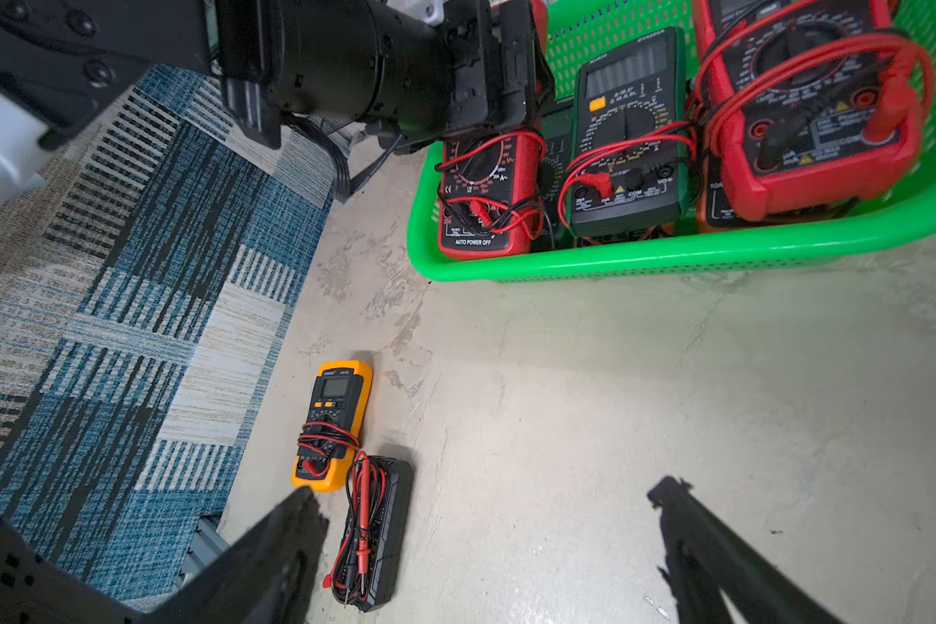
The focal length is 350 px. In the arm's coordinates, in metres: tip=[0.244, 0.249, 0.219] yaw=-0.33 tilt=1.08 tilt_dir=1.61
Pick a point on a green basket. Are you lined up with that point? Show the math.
Green basket: at (696, 259)
Spot straight below the gripper: (652, 514)
Gap right in the picture ≈ 0.067 m
Gap up in the picture ≈ 0.116 m
Picture right, in the arm's axes = (cos(yaw), sin(yaw)) = (cos(-0.33), sin(-0.33)) = (0.946, -0.324)
Picture up, in the arm's axes = (-sin(yaw), cos(yaw)) = (0.324, 0.946)
Move = gap right × picture right + gap up × picture up = 0.067 × (0.946, -0.324) + 0.116 × (0.324, 0.946) = (0.101, 0.088) m
Goal = tip + move = (0.244, 0.249) + (0.101, 0.088) = (0.345, 0.337) m
Length of the move = √(0.101² + 0.088²) = 0.134 m
Lined up (within 0.02 m)? 0.134 ≥ 0.02, so no
